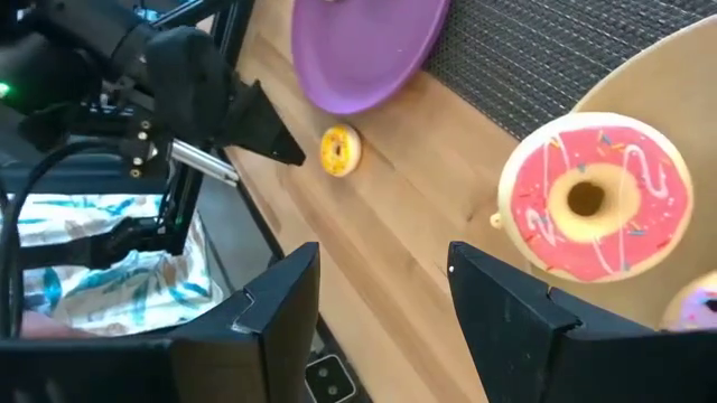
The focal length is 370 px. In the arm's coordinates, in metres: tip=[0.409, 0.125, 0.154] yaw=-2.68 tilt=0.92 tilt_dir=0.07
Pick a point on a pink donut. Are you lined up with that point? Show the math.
Pink donut: at (594, 202)
Where the gripper would land, going straight down: (548, 232)
Offset right in the picture ≈ 0.015 m
Offset up in the picture ≈ 0.015 m
Picture right, in the arm's axes = (cos(yaw), sin(yaw)) = (cos(-2.68), sin(-2.68)) = (-0.895, -0.445)
Picture up, in the arm's axes = (-sin(yaw), cos(yaw)) = (0.445, -0.895)
Move = offset right * picture right + offset up * picture up = 0.015 * (-0.895, -0.445) + 0.015 * (0.445, -0.895) = (-0.007, -0.020) m
Target = tip + move = (0.409, 0.125) + (-0.007, -0.020) = (0.402, 0.105) m
Distance to move = sqrt((-0.007)^2 + (-0.020)^2) = 0.021 m
Lined up (within 0.02 m)? 0.021 >= 0.02, so no
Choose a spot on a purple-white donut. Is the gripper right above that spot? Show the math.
Purple-white donut: at (697, 305)
Where the gripper would land, going straight down: (548, 232)
Offset right in the picture ≈ 0.051 m
Offset up in the picture ≈ -0.029 m
Picture right, in the arm's axes = (cos(yaw), sin(yaw)) = (cos(-2.68), sin(-2.68)) = (-0.895, -0.445)
Picture up, in the arm's axes = (-sin(yaw), cos(yaw)) = (0.445, -0.895)
Move = offset right * picture right + offset up * picture up = 0.051 * (-0.895, -0.445) + (-0.029) * (0.445, -0.895) = (-0.059, 0.003) m
Target = tip + move = (0.409, 0.125) + (-0.059, 0.003) = (0.350, 0.128) m
Distance to move = sqrt((-0.059)^2 + 0.003^2) = 0.059 m
Lined up (within 0.02 m)? 0.059 >= 0.02, so no
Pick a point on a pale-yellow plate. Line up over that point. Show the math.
Pale-yellow plate: at (661, 67)
Where the gripper would land, going straight down: (548, 232)
Offset right in the picture ≈ 0.034 m
Offset up in the picture ≈ 0.078 m
Picture right, in the arm's axes = (cos(yaw), sin(yaw)) = (cos(-2.68), sin(-2.68)) = (-0.895, -0.445)
Picture up, in the arm's axes = (-sin(yaw), cos(yaw)) = (0.445, -0.895)
Move = offset right * picture right + offset up * picture up = 0.034 * (-0.895, -0.445) + 0.078 * (0.445, -0.895) = (0.004, -0.085) m
Target = tip + move = (0.409, 0.125) + (0.004, -0.085) = (0.413, 0.040) m
Distance to move = sqrt(0.004^2 + (-0.085)^2) = 0.085 m
Lined up before moving (within 0.02 m)? 0.085 >= 0.02, so no
